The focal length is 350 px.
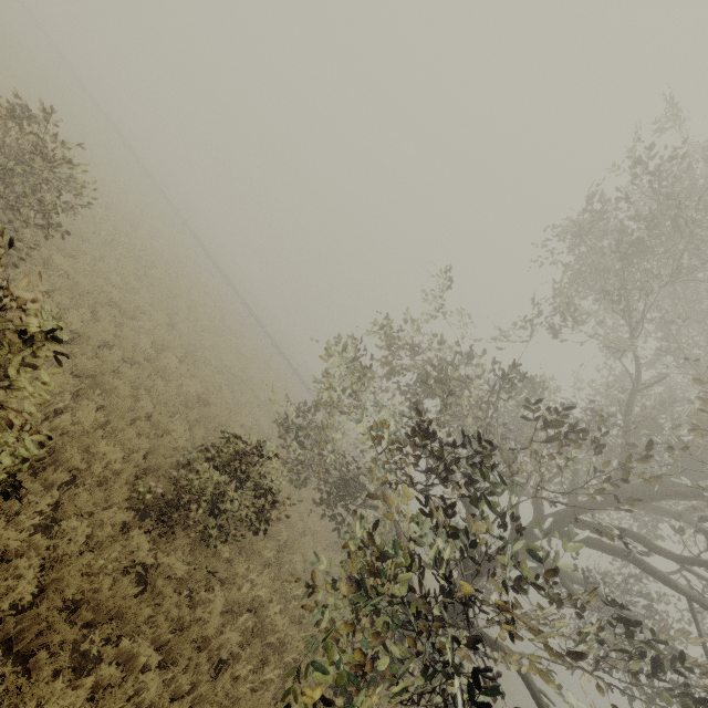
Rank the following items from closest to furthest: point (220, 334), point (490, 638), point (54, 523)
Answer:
point (54, 523) → point (490, 638) → point (220, 334)

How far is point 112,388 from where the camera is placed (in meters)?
8.15

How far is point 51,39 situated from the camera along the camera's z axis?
3159cm

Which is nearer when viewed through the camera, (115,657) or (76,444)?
(115,657)

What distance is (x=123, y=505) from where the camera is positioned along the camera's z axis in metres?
6.59

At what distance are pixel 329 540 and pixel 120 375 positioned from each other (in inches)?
409

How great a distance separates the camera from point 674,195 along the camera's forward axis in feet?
25.6

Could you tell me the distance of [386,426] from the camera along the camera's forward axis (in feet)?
17.6

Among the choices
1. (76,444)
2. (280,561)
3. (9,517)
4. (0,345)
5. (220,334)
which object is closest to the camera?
(0,345)

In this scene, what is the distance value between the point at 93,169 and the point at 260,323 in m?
17.0

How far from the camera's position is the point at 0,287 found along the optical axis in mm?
3449

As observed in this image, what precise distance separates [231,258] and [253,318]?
23959 mm

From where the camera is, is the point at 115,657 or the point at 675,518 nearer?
the point at 115,657

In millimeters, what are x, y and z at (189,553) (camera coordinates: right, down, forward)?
(-3397, 4129, 7320)

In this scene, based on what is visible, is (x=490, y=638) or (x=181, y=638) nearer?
(x=181, y=638)

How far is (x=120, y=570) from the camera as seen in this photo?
5.79 meters

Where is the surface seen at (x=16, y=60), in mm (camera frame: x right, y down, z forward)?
(-17736, -15414, 18578)

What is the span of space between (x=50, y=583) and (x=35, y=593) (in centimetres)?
71

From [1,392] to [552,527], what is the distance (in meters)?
10.3

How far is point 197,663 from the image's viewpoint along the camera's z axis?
6051 millimetres

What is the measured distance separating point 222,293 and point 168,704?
27303mm

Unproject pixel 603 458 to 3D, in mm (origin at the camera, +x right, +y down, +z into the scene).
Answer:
(7608, 3188, 10797)

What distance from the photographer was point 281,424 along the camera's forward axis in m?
10.8
